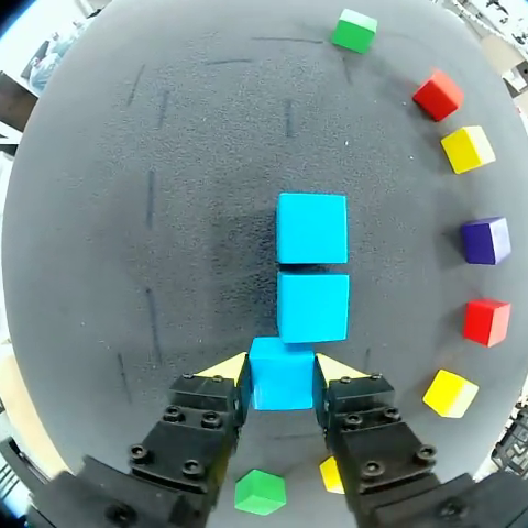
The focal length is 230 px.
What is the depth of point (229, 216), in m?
0.122
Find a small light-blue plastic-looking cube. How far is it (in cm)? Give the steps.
Location: (312, 237)
Edge pixels: (277, 228), (347, 228)
Span in pixels = 347 − 277 = 70 px
Actual span ≈ 3.0 cm
Distance from the camera = focal length × actual span ÷ span in pixels = 230 × 3.0 ÷ 70 = 9.9 cm
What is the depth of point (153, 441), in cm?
4.7
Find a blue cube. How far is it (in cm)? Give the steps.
Location: (312, 299)
Edge pixels: (277, 307), (348, 307)
Span in pixels = 348 − 277 = 71 px
Actual span ≈ 3.1 cm
Distance from the camera = focal length × actual span ÷ span in pixels = 230 × 3.1 ÷ 71 = 10.0 cm
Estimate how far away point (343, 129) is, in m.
0.125
